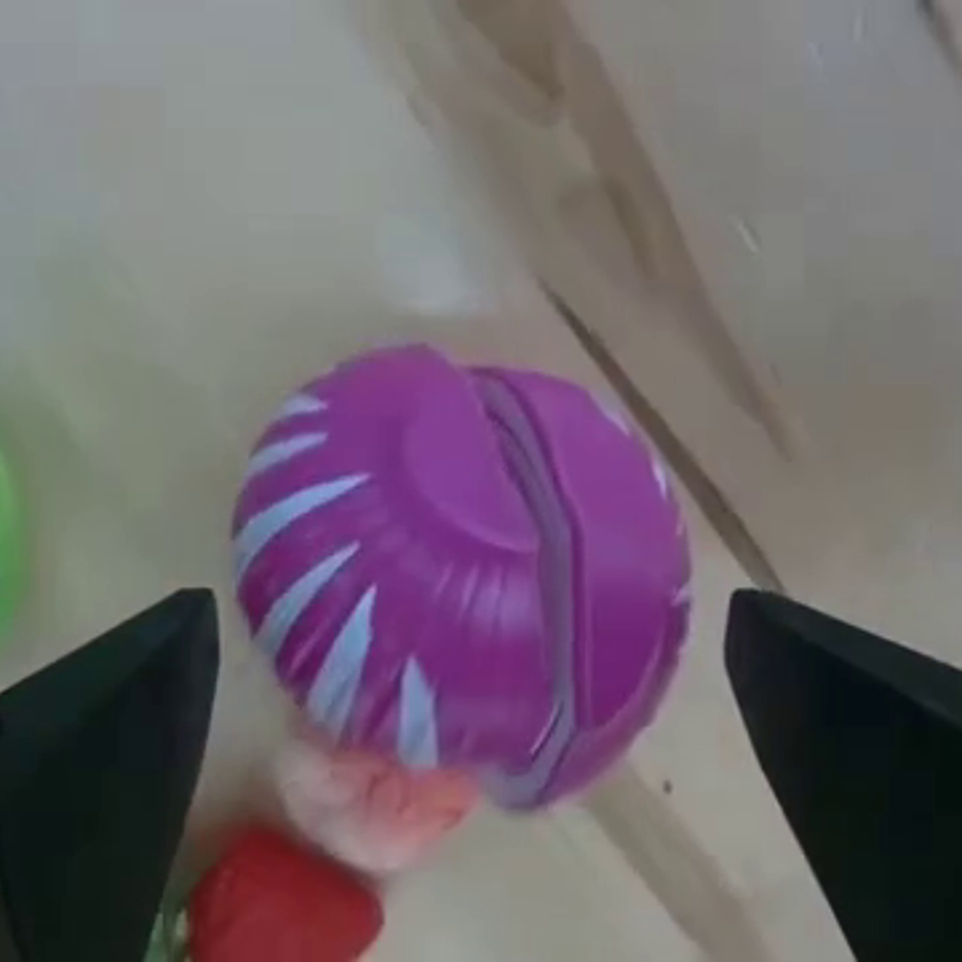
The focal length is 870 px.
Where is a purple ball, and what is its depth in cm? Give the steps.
Position in the image: (460, 567)
Edge pixels: (243, 482), (680, 649)
Size in the image = √((680 − 243)² + (649 − 482)²) = 468 px
True size ≈ 5.3 cm
Distance from the camera = focal length × true size / size in the image = 870 × 5.3 / 468 = 9.9 cm
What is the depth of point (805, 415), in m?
0.121
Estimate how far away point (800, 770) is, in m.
0.092
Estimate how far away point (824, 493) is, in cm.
12.4
